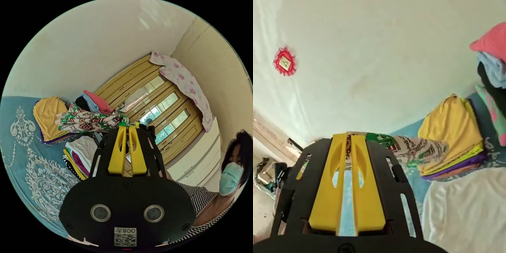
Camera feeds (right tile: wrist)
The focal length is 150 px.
Estimate how far the spot at pixel 263,115 lies from the spot at pixel 302,121 in the physical scene.
A) 99 centimetres
B) 194 centimetres
Answer: A
In terms of depth, which comes first from the camera: the spot at pixel 302,121 or the spot at pixel 274,84?
A) the spot at pixel 274,84
B) the spot at pixel 302,121
Answer: A
Determine whether the spot at pixel 266,165 or the spot at pixel 303,32 is closer to the camera.
A) the spot at pixel 303,32
B) the spot at pixel 266,165
Answer: A
What's the z-distance of the spot at pixel 263,115 from the camera?
A) 130 centimetres
B) 196 centimetres
C) 86 centimetres
D) 57 centimetres
Answer: B
Give the depth of the spot at pixel 262,190 relative to the camera.
A) 258 centimetres
B) 145 centimetres
C) 82 centimetres
Answer: A
What's the depth of the spot at pixel 336,124 in this frame?
A) 164 centimetres
B) 80 centimetres
C) 39 centimetres
D) 336 centimetres
Answer: A
